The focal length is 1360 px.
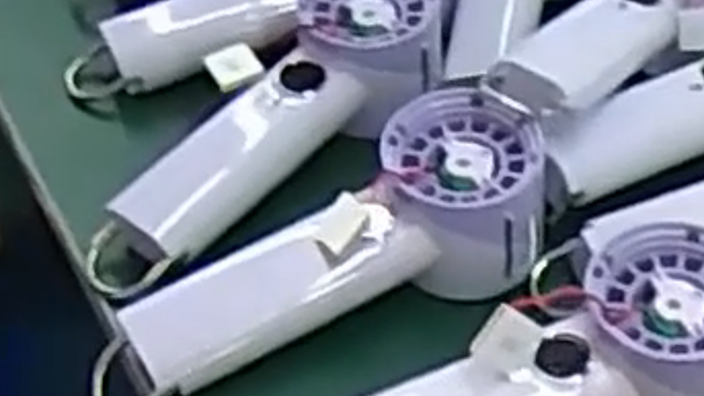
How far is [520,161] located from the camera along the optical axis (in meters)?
0.524

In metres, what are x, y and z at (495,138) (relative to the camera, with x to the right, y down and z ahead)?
(0.058, -0.024, 0.544)

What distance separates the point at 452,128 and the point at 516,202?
4.8 centimetres

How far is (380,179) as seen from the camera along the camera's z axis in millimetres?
530

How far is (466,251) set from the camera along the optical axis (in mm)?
527

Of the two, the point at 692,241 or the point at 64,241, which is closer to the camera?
the point at 692,241

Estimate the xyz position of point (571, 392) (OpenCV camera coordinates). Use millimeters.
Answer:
(77, 68, 472)

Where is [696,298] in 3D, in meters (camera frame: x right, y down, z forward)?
(0.126, 0.037, 0.491)

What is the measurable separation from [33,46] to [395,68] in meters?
0.195

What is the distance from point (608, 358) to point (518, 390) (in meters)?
0.034

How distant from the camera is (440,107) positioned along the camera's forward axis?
548mm

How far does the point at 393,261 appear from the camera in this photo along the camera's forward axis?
20.57 inches

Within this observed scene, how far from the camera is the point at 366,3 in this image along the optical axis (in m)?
0.605

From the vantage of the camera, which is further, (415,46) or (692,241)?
(415,46)

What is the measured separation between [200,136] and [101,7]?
13.5 centimetres

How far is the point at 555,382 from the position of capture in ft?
1.563

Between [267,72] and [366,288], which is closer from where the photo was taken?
[366,288]

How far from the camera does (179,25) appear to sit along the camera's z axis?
0.633 m

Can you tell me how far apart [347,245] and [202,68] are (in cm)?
13.7

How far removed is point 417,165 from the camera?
0.538 m

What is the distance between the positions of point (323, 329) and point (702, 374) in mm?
145
